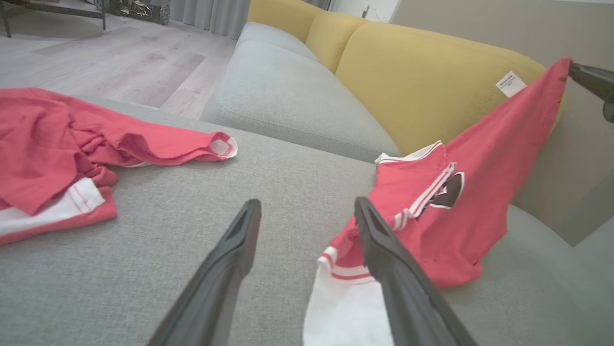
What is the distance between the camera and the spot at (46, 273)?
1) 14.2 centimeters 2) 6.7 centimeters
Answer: 1
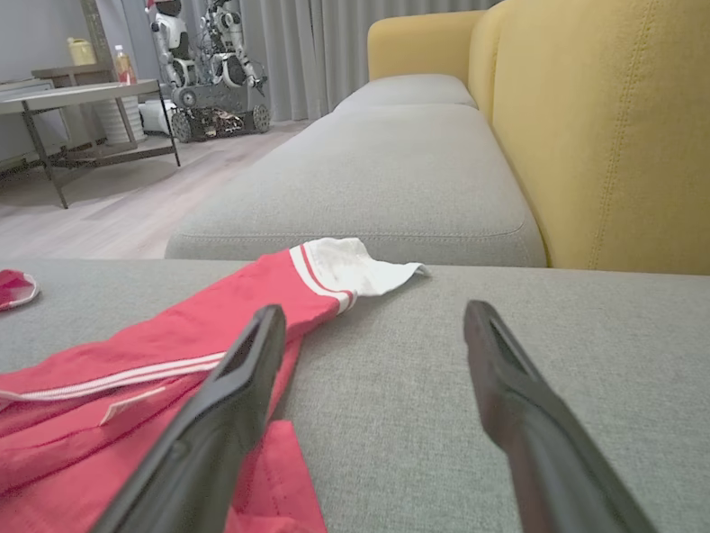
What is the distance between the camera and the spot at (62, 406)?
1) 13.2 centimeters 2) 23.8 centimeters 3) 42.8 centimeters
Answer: 2
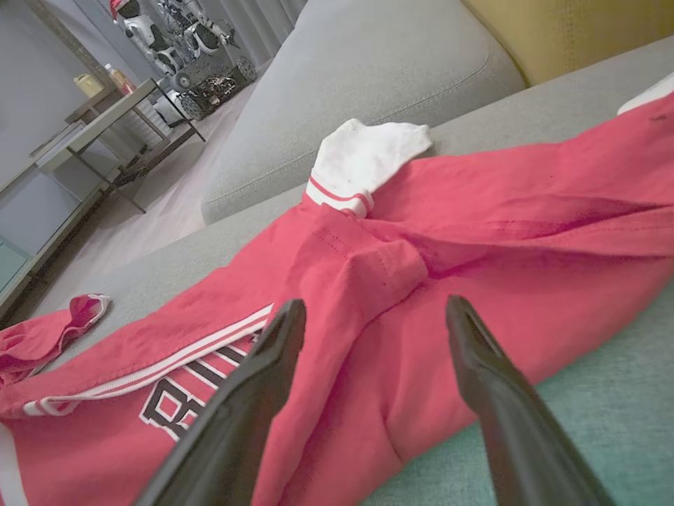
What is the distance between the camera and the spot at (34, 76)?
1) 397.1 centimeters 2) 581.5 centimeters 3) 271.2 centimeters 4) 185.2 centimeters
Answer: 3
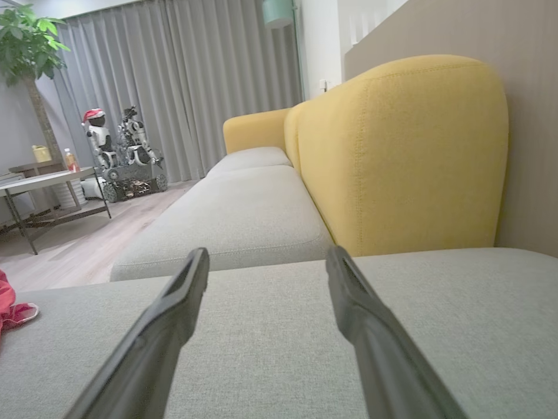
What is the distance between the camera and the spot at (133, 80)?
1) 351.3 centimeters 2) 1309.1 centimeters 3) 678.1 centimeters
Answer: 1
